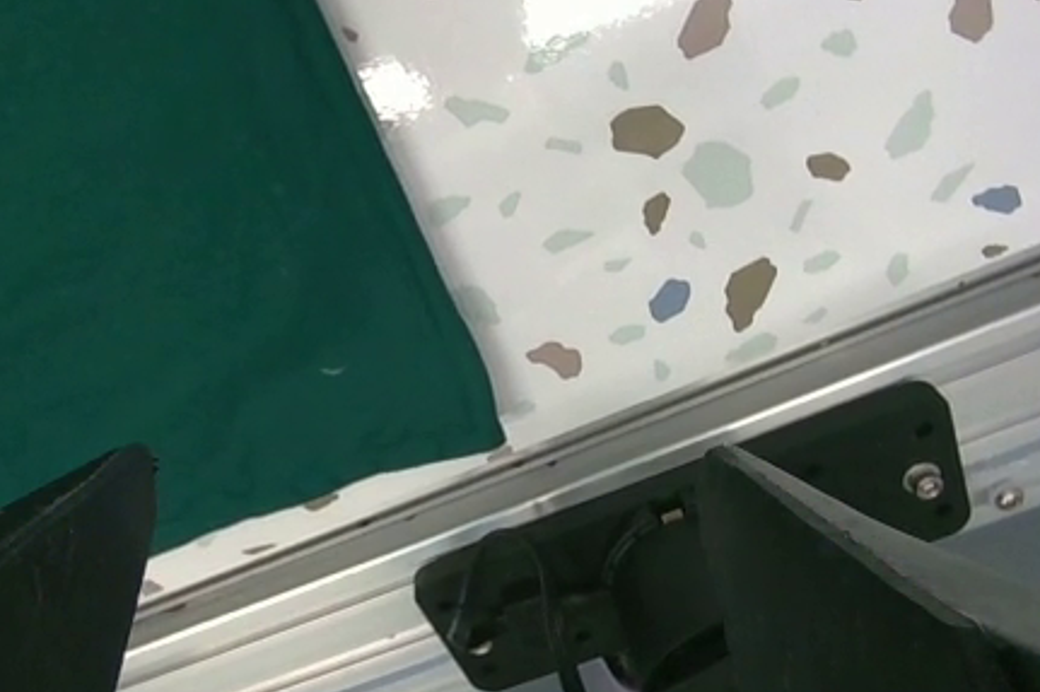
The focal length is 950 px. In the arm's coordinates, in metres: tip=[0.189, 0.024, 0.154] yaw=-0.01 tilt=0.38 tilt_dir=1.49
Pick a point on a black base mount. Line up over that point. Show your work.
Black base mount: pixel (657, 572)
Spot straight below the gripper: (416, 177)
Gap right in the image ≈ 0.079 m
Gap up in the image ≈ -0.127 m
Image right, in the arm's axes = (cos(yaw), sin(yaw)) = (cos(-0.01), sin(-0.01)) = (1.000, -0.010)
Image up, in the arm's axes = (-sin(yaw), cos(yaw)) = (0.010, 1.000)
Move = gap right * image right + gap up * image up = 0.079 * (1.000, -0.010) + (-0.127) * (0.010, 1.000) = (0.078, -0.128) m
Target = tip + move = (0.189, 0.024) + (0.078, -0.128) = (0.267, -0.104) m
Distance to move = sqrt(0.078^2 + (-0.128)^2) = 0.150 m
Already lined up (within 0.02 m)? 0.150 >= 0.02, so no
